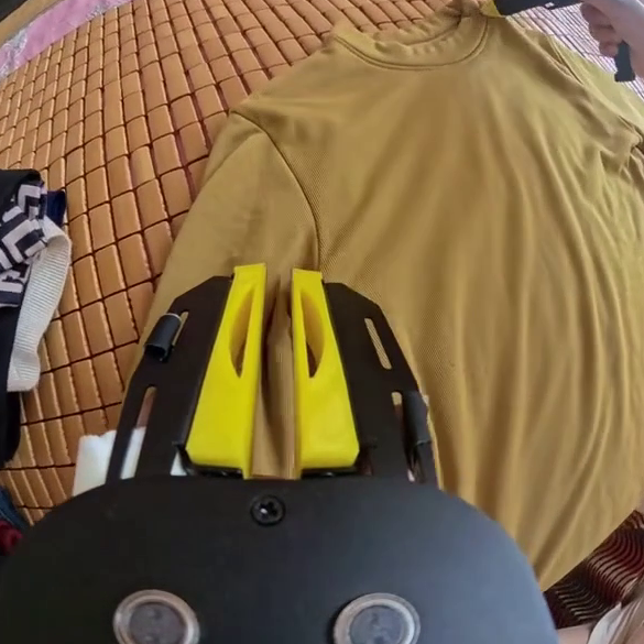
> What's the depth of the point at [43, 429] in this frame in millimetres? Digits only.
181
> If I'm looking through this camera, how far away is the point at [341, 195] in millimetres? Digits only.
194
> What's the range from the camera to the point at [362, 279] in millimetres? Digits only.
194
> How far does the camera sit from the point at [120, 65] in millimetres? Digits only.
207
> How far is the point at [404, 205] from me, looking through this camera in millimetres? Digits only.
201
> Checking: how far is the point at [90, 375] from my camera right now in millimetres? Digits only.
187
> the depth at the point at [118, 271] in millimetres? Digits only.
193
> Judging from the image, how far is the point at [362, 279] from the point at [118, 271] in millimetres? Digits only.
174
